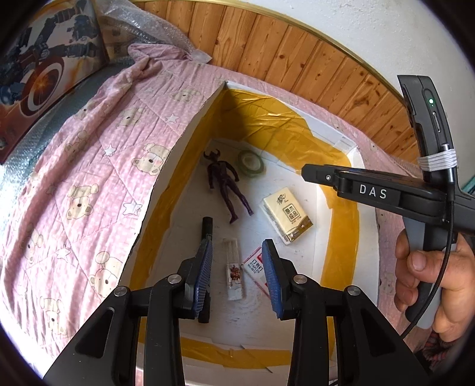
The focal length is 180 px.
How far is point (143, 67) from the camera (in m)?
0.34
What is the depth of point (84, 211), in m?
0.20
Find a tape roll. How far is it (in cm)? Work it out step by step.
Location: (249, 162)
Endpoints: (244, 150), (256, 175)
Span in pixels = √((256 - 244)² + (175 - 150)²) = 28 px
Physical span ≈ 4.8 cm
Distance = focal length · physical span / span in pixels = 180 · 4.8 / 28 = 30.9 cm
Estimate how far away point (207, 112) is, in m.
0.20
